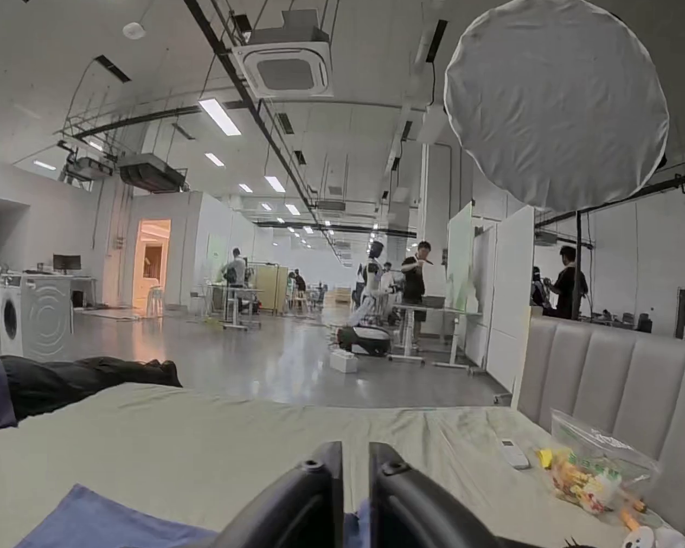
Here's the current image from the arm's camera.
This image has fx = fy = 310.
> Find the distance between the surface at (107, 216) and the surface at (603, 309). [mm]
12464 millimetres
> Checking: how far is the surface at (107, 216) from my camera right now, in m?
6.001 metres
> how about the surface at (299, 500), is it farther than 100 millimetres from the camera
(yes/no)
No
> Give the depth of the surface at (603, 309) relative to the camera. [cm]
591.7 centimetres
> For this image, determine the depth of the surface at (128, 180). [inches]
234.8 inches
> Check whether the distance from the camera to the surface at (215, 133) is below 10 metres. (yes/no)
Yes
